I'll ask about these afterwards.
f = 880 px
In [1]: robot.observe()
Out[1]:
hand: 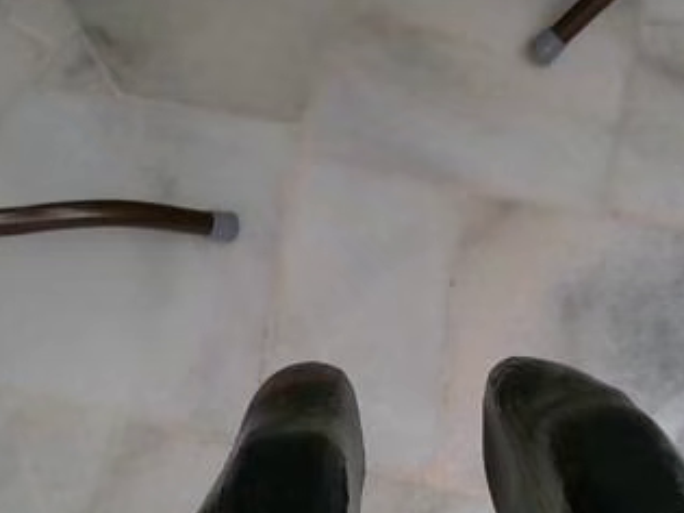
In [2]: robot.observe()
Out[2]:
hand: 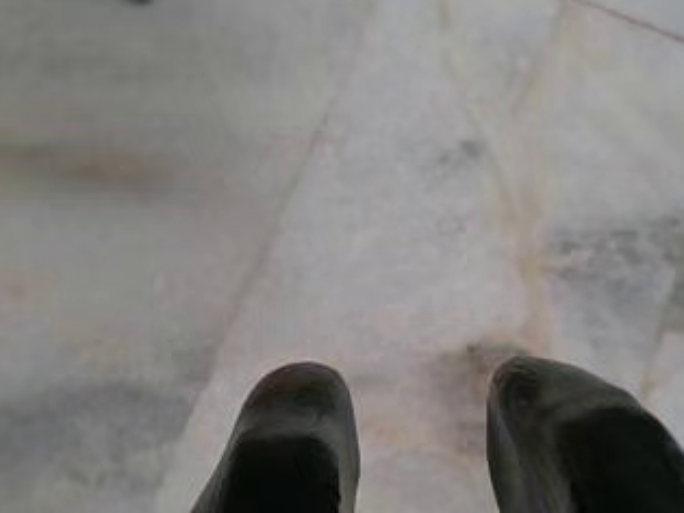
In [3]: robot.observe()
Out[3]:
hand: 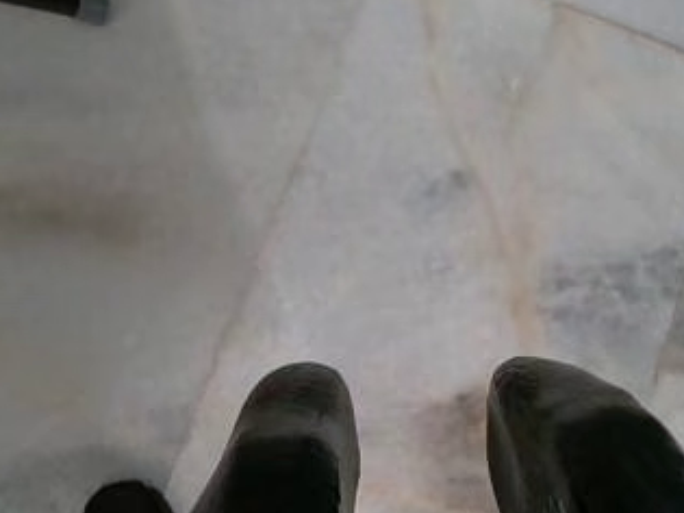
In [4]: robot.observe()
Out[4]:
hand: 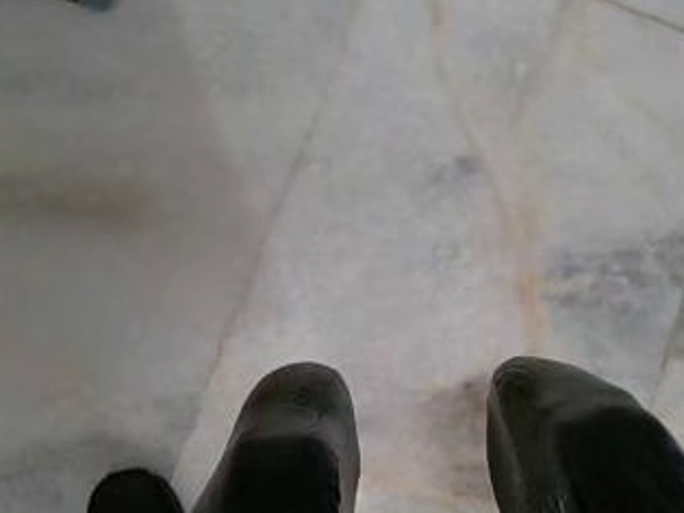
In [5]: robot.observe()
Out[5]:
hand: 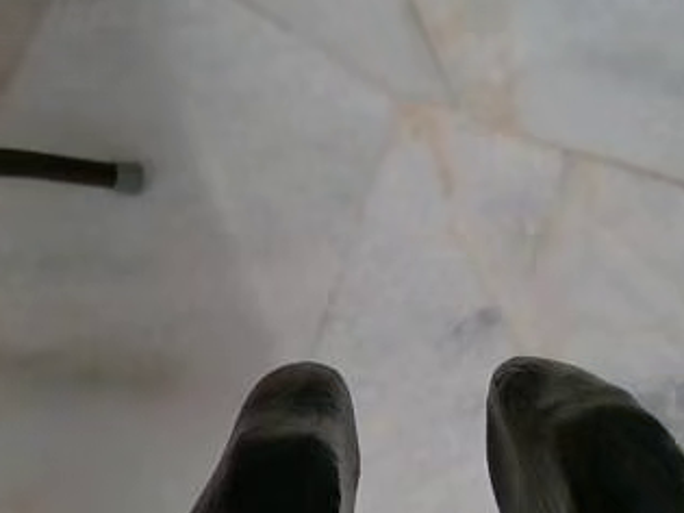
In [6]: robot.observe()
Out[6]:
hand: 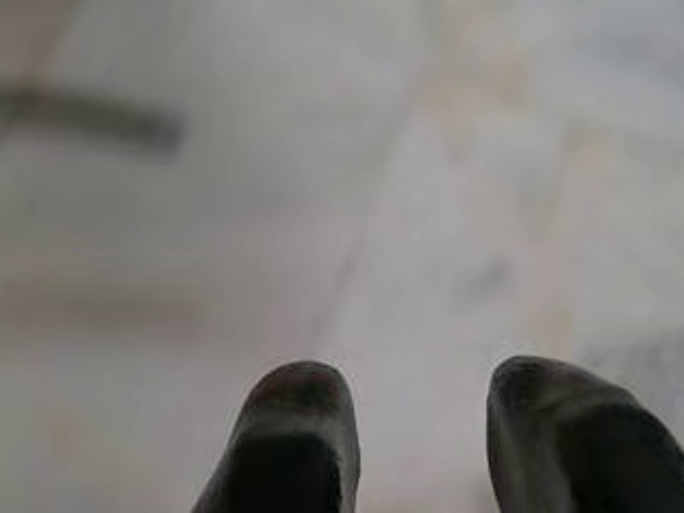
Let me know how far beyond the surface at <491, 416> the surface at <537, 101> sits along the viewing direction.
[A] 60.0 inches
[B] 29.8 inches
B
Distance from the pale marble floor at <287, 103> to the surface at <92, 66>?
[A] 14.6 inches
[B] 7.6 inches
B
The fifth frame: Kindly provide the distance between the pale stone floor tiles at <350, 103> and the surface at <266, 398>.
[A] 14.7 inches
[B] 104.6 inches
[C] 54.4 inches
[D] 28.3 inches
D
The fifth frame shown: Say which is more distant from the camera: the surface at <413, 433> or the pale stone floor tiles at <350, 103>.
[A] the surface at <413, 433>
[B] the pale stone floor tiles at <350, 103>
B
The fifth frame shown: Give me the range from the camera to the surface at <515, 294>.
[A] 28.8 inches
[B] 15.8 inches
A
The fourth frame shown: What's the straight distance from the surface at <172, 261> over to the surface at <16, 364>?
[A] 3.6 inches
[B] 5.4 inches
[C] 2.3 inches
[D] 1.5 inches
B
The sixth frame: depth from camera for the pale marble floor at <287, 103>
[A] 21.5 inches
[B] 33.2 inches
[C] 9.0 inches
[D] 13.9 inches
B
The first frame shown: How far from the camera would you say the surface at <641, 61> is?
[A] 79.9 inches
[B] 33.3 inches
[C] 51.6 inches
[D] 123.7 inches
B
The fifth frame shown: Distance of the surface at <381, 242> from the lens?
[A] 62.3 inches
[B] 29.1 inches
B
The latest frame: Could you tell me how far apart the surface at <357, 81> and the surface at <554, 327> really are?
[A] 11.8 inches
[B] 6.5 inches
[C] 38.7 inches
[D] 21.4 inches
A
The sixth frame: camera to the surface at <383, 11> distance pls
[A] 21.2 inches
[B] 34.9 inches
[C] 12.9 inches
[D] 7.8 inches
B
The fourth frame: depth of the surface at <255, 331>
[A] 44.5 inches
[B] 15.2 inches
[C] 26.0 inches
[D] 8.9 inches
C
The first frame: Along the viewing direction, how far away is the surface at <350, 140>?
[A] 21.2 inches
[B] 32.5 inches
B
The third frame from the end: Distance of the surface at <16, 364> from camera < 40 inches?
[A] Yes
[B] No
A
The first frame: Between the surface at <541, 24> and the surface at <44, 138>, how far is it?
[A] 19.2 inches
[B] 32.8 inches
A
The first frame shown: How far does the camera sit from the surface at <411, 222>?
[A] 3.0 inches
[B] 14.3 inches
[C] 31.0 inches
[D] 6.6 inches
C
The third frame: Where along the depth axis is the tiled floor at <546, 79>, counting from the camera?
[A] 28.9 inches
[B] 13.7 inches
A
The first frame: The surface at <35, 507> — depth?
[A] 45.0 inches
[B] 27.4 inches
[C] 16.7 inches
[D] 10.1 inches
B
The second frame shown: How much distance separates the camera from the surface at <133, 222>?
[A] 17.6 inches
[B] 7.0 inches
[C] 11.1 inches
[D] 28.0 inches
D
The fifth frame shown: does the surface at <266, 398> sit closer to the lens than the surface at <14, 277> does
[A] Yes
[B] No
A
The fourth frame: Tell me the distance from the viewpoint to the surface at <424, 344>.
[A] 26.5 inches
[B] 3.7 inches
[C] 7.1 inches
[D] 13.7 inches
A
